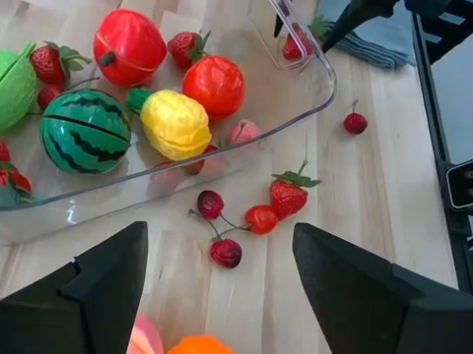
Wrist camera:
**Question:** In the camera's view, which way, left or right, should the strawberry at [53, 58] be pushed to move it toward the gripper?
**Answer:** right

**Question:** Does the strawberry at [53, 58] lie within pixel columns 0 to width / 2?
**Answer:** yes

